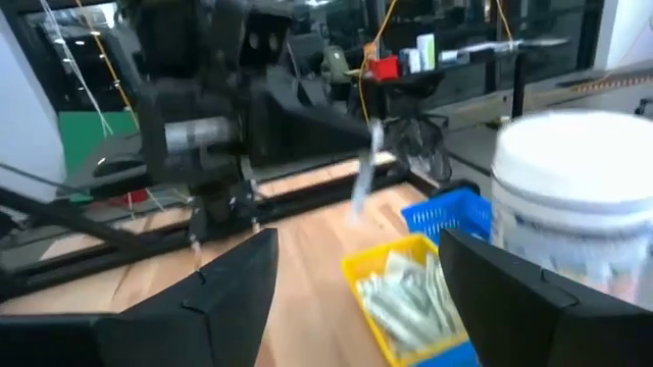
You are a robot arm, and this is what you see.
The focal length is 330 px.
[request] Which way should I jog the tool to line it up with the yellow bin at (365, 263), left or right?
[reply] My answer: right.
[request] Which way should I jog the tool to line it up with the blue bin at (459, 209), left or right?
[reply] My answer: right.
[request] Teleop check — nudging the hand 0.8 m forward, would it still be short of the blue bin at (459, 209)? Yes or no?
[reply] No
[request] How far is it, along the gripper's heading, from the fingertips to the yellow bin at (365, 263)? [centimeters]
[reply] It's 24.6 cm.
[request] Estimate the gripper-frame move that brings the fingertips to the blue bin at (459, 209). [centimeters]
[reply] You'd move 18.1 cm right, 15.7 cm down and 35.7 cm forward.
